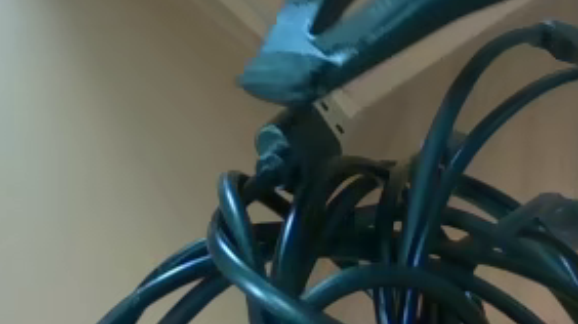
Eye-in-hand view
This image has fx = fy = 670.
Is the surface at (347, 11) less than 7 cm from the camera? No
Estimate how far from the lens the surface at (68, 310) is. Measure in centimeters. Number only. 67.1
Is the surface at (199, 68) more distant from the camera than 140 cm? No
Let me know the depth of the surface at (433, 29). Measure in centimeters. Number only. 11.8
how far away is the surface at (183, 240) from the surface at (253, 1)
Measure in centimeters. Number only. 38.2
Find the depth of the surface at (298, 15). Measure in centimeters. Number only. 13.0
